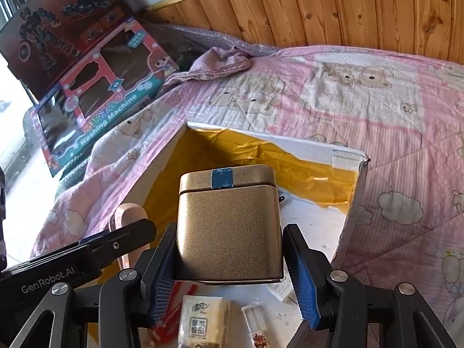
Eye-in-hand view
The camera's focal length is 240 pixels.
the gold tin at 229,210 aperture needed: 4.5 centimetres
